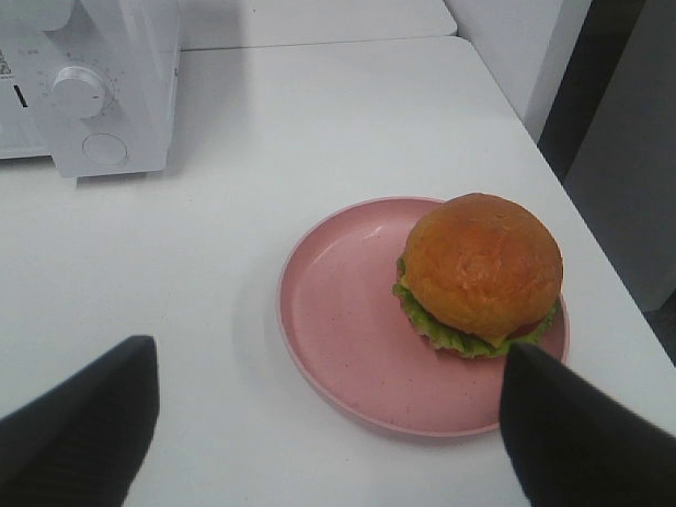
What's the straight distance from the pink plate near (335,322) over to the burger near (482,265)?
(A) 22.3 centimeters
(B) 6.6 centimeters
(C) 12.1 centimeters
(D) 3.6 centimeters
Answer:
C
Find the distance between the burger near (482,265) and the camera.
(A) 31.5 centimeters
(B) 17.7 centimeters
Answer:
A
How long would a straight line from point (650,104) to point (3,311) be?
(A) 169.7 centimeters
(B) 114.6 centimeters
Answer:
B
